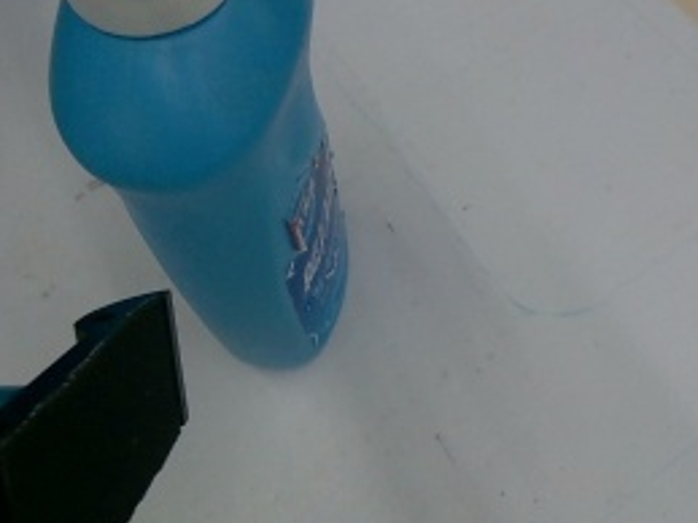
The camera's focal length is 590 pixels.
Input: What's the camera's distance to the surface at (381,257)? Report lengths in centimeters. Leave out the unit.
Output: 28.2
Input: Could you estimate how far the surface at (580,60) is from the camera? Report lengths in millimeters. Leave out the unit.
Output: 327
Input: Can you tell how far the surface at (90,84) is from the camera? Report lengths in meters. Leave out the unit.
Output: 0.116
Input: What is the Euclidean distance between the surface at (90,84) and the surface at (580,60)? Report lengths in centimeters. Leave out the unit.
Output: 29.0
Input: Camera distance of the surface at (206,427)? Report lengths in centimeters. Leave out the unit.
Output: 25.3
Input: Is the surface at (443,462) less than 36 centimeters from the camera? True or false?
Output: true
